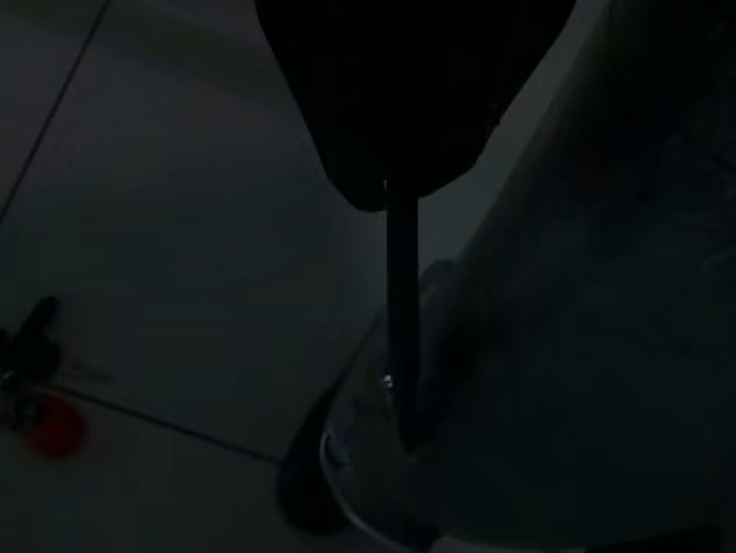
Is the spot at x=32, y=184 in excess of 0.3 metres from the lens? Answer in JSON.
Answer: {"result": true}
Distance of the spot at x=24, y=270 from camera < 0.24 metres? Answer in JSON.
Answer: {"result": false}
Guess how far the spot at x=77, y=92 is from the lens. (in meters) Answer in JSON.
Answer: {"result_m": 0.64}
